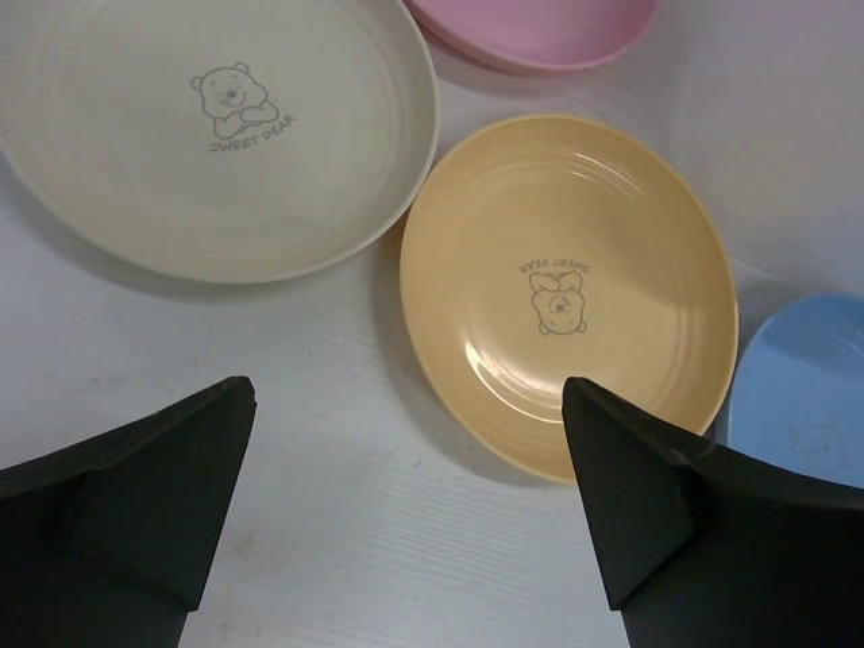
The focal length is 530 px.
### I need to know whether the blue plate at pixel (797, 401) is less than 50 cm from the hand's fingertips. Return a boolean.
True

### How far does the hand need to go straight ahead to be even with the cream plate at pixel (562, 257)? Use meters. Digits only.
0.140

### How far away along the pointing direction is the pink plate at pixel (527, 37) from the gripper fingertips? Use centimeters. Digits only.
25.8

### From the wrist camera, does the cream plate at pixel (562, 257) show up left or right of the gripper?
right

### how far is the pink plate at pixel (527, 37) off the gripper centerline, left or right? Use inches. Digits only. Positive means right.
2.5

